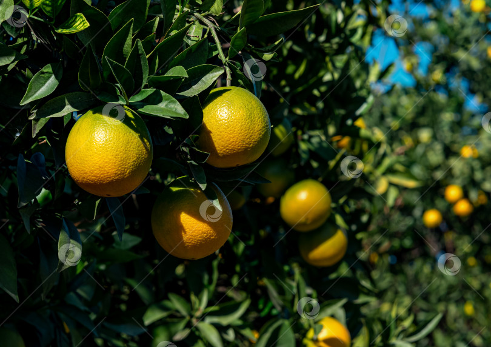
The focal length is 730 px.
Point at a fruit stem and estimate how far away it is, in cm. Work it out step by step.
Location: (217, 45)
Endpoints: (195, 12), (231, 85)
Span in the image = √((231 − 195)² + (85 − 12)²) = 81 px
Real span ≈ 7.1 cm
Depth = focal length × real span / span in the image = 730 × 7.1 / 81 = 64.0 cm
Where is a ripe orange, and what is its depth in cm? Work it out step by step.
Location: (109, 152)
Endpoints: (83, 189), (135, 113)
Span in the image = √((135 − 83)² + (189 − 113)²) = 92 px
Real span ≈ 7.4 cm
Depth = focal length × real span / span in the image = 730 × 7.4 / 92 = 58.7 cm
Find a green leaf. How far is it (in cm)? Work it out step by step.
Location: (279, 22)
Endpoints: (247, 32), (318, 6)
Span in the image = √((318 − 247)² + (32 − 6)²) = 76 px
Real span ≈ 6.7 cm
Depth = focal length × real span / span in the image = 730 × 6.7 / 76 = 64.4 cm
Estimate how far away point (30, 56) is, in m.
0.639
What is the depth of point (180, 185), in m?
0.651
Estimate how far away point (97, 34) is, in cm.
60.7
